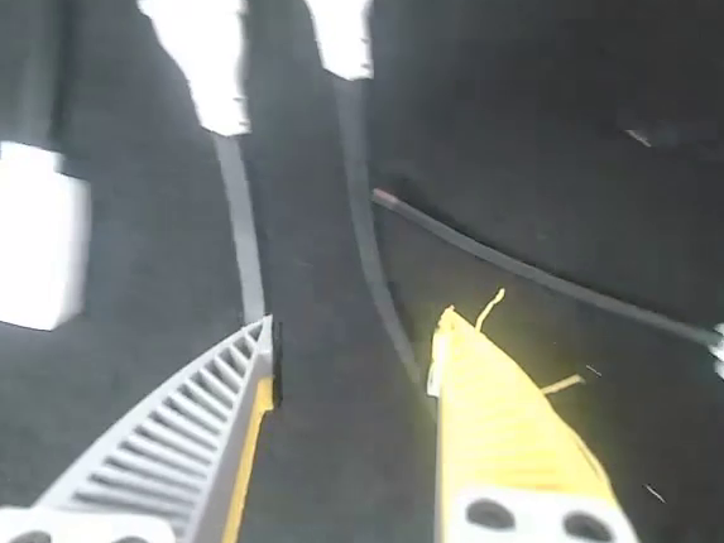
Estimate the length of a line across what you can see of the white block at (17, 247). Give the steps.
Real size ≈ 5.4 cm
Edge pixels: (9, 322), (28, 147)
Apparent size = √((28 - 9)² + (322 - 147)²) = 176 px
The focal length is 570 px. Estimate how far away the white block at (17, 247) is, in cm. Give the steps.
Distance from the camera = focal length · real size / apparent size = 570 · 5.4 / 176 = 17.5 cm
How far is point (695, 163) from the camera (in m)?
0.18
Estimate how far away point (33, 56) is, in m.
0.18
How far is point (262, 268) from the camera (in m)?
0.20
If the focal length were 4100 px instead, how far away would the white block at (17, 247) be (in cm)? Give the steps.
Distance from the camera = focal length · real size / apparent size = 4100 · 5.4 / 176 = 125.8 cm
